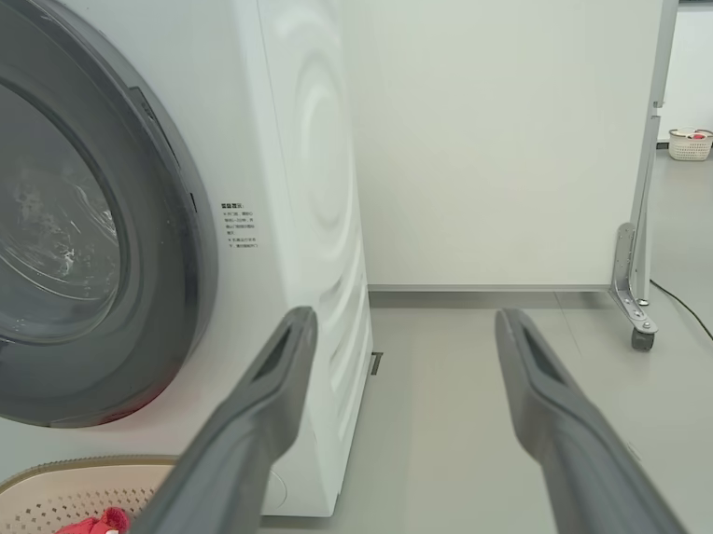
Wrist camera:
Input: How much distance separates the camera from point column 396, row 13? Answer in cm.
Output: 76.0 centimeters.
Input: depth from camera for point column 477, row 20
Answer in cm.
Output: 72.5 centimeters.
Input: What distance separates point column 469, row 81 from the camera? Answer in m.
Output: 0.766 meters.
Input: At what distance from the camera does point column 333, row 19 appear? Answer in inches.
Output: 22.6 inches.
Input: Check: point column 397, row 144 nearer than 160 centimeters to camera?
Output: Yes.
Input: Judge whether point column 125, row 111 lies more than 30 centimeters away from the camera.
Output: Yes.
